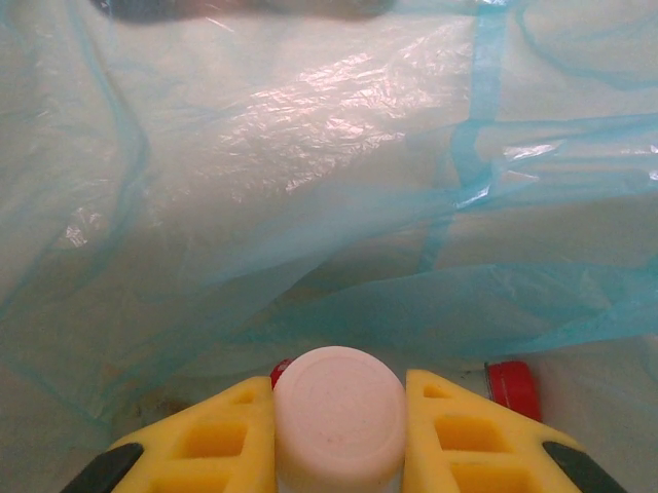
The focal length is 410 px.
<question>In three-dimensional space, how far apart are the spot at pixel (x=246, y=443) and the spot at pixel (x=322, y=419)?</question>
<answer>Somewhere around 1.3 centimetres.</answer>
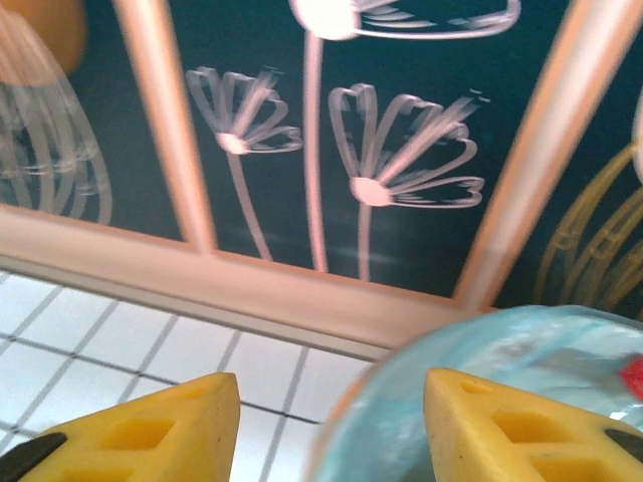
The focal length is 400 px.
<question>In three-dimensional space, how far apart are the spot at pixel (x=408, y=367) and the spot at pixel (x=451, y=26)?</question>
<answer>Somewhere around 24.1 centimetres.</answer>
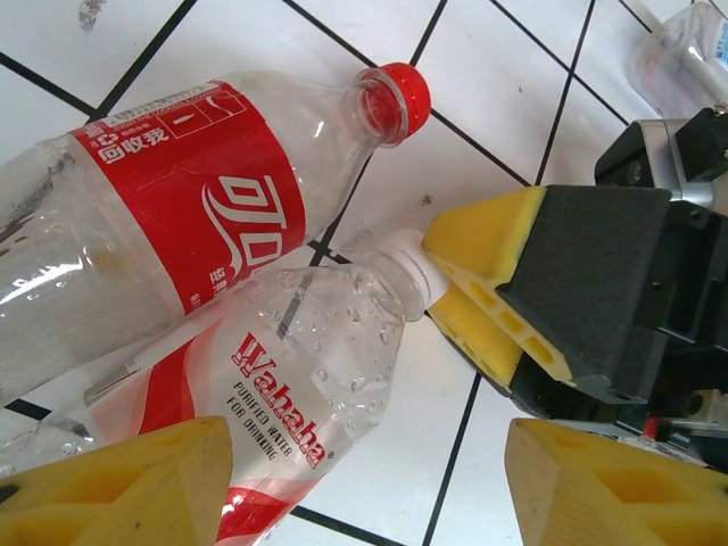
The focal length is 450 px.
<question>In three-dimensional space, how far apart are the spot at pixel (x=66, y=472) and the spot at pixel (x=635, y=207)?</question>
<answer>Somewhere around 14.5 centimetres.</answer>
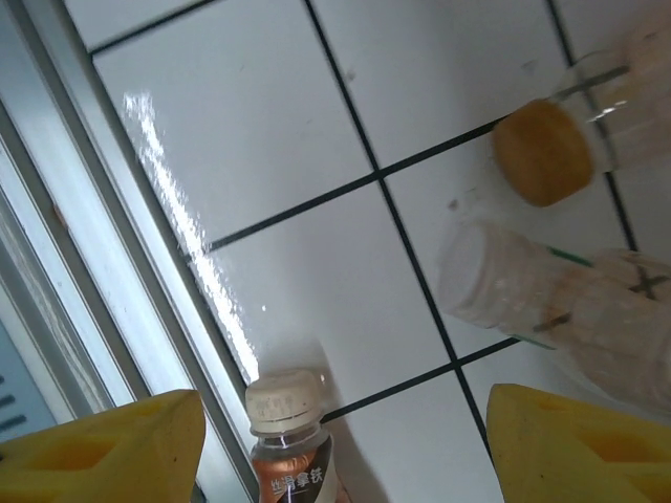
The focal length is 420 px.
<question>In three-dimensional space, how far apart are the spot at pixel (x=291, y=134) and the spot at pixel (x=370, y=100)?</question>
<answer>Somewhere around 3.9 centimetres.</answer>
